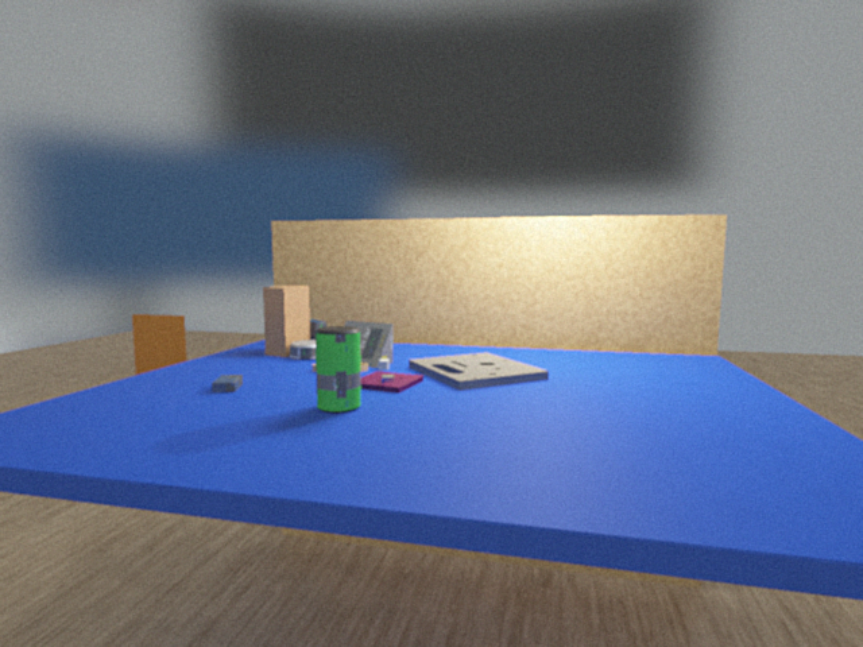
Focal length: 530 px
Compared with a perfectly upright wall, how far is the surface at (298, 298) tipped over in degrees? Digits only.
0
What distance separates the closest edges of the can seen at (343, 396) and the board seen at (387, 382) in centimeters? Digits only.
8.1
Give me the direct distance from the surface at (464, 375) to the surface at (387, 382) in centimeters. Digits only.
13.9
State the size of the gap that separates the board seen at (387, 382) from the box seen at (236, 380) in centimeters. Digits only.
19.1
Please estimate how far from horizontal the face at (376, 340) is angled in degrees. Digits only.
53
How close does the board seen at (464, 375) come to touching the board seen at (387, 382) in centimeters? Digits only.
2.6
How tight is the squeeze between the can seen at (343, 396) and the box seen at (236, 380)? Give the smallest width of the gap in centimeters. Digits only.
18.0
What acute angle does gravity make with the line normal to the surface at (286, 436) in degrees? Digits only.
0
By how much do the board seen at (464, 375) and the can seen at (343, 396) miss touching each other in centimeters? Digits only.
18.5
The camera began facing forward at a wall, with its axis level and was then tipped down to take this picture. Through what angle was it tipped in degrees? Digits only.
7
